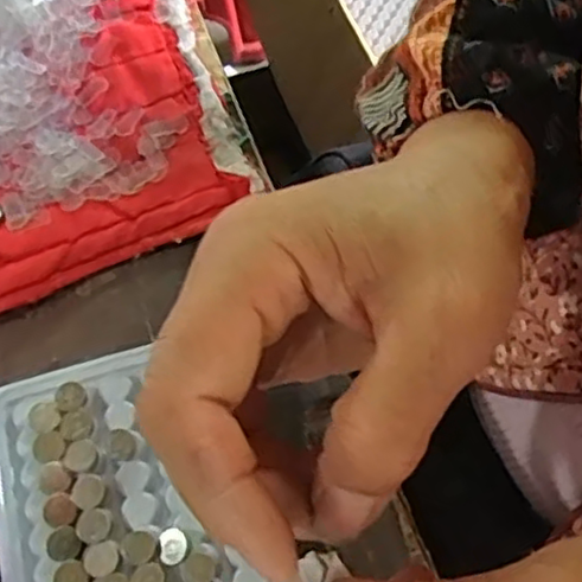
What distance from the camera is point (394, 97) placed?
0.830 feet

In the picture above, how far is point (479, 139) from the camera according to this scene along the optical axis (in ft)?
0.712

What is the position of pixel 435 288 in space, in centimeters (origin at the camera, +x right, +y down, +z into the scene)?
(3.3, -0.1, 17.6)

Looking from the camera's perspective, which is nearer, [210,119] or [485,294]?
[485,294]

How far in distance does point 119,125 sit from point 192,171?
4.4 centimetres

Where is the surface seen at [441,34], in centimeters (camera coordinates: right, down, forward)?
(4.7, -8.1, 24.4)

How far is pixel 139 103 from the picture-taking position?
1.231ft

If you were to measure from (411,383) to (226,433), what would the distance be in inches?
1.62

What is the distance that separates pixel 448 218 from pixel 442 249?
0.037 feet

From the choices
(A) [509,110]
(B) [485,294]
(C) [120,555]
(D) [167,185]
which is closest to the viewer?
(B) [485,294]

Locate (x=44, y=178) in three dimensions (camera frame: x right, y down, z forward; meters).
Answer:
(-0.108, -0.050, 0.358)

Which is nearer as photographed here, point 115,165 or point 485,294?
point 485,294

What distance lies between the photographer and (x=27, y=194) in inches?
13.96

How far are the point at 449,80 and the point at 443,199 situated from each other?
2.23 inches

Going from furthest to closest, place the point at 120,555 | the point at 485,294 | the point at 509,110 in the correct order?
the point at 120,555
the point at 509,110
the point at 485,294

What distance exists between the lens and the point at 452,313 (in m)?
0.175

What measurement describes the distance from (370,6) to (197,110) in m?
0.516

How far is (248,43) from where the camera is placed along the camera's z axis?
4.156ft

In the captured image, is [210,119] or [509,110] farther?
[210,119]

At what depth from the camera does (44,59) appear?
38.4 cm

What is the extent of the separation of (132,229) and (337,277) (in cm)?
18.3

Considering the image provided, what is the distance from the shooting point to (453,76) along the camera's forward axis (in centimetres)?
23.3

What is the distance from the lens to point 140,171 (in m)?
0.360
